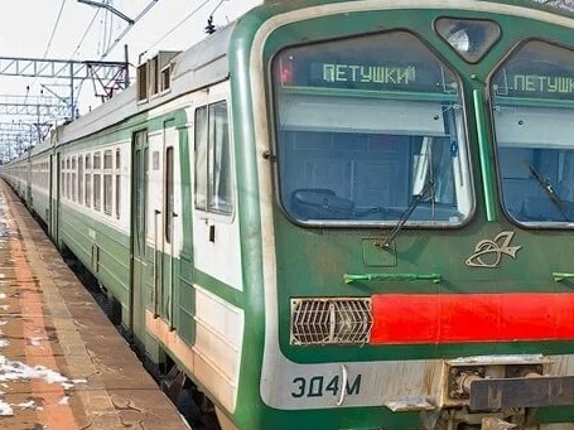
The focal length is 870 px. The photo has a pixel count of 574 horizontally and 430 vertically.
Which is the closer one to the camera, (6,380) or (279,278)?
(279,278)

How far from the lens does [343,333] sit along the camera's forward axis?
4446 mm

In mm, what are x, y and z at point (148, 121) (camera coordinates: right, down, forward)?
(-1208, -812, 7692)

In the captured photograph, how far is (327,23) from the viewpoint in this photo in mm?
4818

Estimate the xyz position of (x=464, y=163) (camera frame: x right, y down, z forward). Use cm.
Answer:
(100, -29, 491)

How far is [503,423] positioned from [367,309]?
0.92m

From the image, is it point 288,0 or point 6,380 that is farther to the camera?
point 6,380

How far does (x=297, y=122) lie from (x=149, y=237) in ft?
10.1

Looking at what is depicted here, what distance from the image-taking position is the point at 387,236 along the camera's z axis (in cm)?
462

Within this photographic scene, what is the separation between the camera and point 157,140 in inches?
284

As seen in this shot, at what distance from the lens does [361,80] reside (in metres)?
4.84

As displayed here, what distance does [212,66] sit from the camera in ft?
17.3

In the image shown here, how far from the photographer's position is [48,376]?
694 centimetres

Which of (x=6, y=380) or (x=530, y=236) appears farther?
(x=6, y=380)

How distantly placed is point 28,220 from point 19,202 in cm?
1453

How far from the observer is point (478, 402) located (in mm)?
4528

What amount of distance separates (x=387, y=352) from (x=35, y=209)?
2594 centimetres

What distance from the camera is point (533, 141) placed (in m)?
5.08

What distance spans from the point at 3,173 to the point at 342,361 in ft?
256

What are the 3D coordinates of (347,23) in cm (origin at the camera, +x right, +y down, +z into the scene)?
(33, -105, 484)

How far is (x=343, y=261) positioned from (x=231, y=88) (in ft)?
3.74
